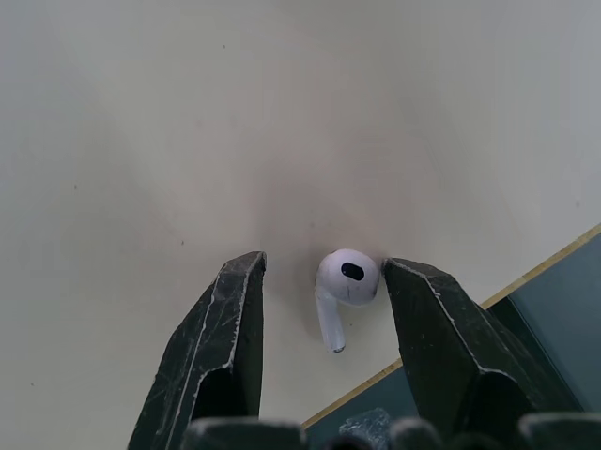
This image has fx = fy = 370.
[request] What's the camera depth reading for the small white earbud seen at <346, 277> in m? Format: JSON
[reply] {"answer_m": 0.097}
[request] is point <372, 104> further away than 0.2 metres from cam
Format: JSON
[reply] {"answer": false}
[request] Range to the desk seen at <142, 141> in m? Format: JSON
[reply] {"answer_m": 0.103}
